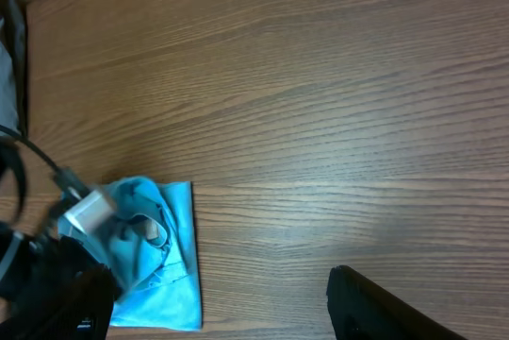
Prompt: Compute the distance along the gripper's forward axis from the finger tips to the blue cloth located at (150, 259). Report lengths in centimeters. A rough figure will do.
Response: The blue cloth located at (150, 259) is 22 centimeters ahead.

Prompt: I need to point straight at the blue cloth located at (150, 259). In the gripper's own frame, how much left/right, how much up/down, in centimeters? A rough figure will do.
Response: The in-plane displacement from the gripper axis to the blue cloth located at (150, 259) amounts to 9 centimeters left and 18 centimeters down.

